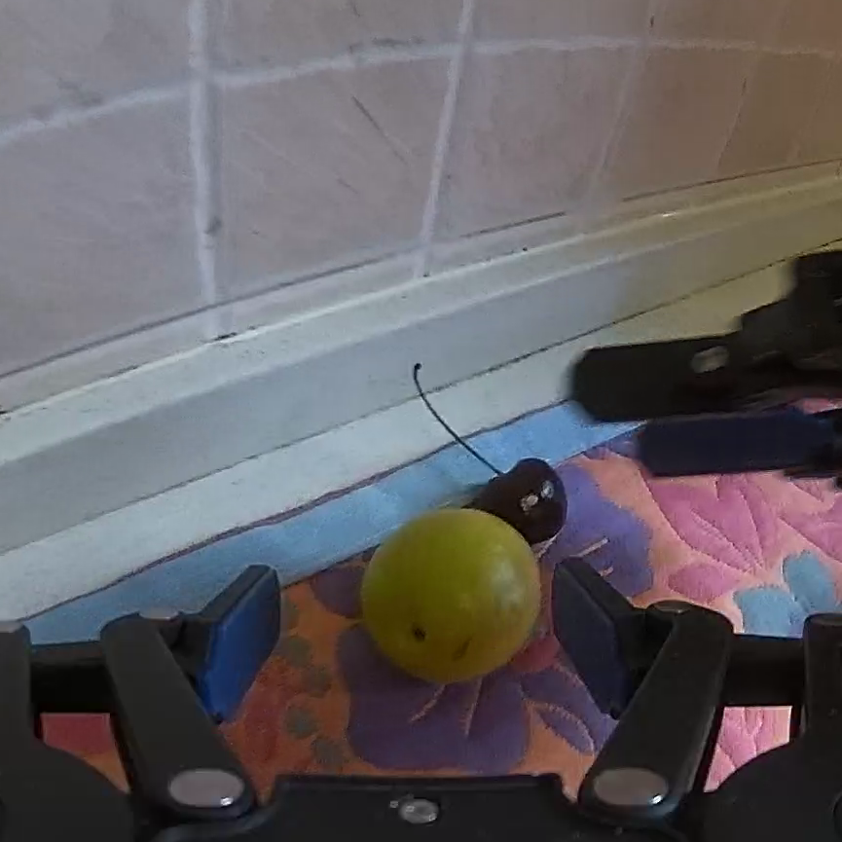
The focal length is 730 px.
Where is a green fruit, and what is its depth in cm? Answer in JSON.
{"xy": [449, 594], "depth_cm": 17.6}
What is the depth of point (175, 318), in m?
0.206
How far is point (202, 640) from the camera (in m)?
0.105
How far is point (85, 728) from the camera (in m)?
0.165
